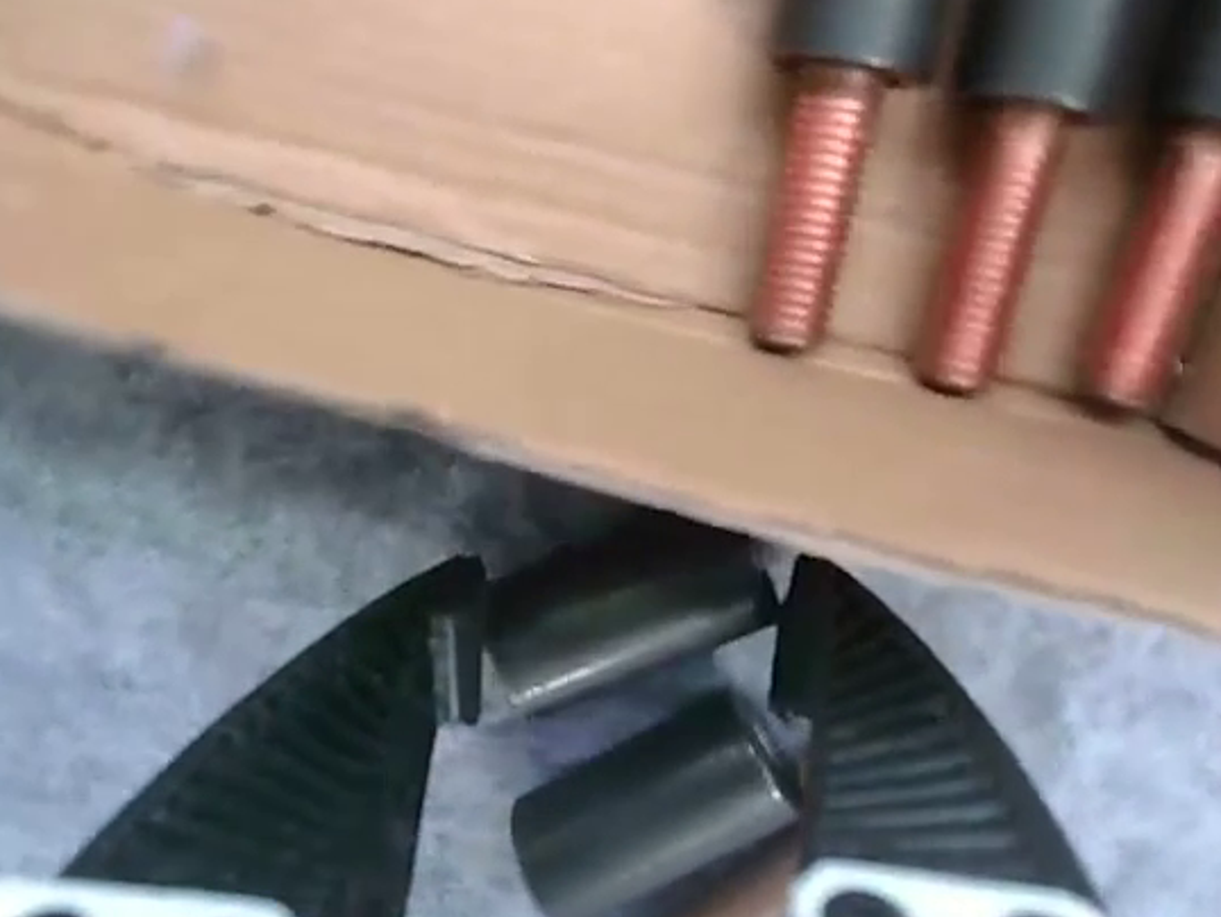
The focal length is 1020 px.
Operator: Measure the bolts for me, longest side. I need it in mm.
Robot: 33
